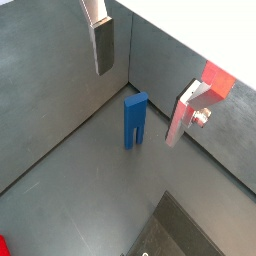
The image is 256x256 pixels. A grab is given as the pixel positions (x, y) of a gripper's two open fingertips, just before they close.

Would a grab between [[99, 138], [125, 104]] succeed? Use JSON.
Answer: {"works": false, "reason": "slips"}

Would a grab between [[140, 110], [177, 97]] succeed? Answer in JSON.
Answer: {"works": false, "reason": "finger_hits_object"}

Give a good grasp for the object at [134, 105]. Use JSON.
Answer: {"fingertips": [[112, 123], [156, 106]]}

